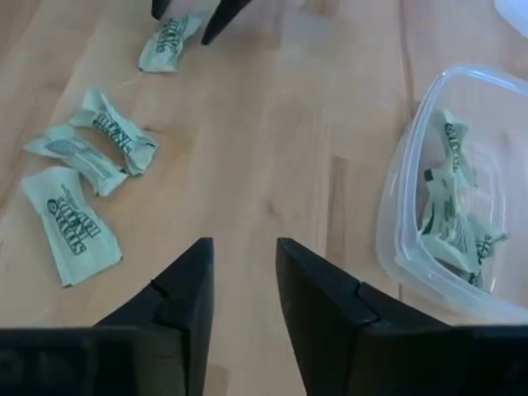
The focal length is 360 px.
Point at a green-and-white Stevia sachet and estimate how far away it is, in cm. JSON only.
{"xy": [83, 241], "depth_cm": 18.6}
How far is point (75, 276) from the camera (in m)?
0.180
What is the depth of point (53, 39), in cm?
24.3
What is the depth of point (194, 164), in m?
0.217
